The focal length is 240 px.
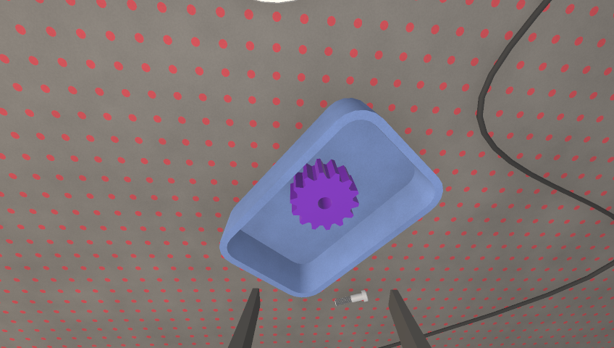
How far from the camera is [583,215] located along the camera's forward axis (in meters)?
0.193

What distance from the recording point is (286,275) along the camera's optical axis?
0.180m

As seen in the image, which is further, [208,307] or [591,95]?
[208,307]

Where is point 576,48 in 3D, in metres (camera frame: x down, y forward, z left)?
(-0.069, 0.135, -0.149)

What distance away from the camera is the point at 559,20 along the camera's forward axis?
0.128 metres

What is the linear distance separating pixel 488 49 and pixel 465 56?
0.041 ft

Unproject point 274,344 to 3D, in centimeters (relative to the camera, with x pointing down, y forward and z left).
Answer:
(17.8, 25.6, 3.5)

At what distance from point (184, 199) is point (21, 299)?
7.23 inches

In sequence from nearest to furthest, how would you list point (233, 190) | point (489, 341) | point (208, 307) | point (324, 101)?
point (324, 101) < point (233, 190) < point (208, 307) < point (489, 341)

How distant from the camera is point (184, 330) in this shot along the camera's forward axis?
0.778 feet

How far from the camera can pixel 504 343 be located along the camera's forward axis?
11.00 inches

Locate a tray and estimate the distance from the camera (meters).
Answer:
(339, 248), 0.181 meters

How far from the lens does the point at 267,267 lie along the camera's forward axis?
0.563 feet

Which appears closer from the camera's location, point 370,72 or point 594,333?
point 370,72

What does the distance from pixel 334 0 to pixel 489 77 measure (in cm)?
9.6

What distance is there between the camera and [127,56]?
0.125 m

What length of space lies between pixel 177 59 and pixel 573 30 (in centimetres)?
21.1

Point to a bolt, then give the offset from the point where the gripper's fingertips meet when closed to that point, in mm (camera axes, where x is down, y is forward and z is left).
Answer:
(352, 299), offset (35, 66, -30)

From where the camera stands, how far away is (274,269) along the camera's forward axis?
17.5 centimetres

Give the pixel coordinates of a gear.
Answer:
(321, 188)
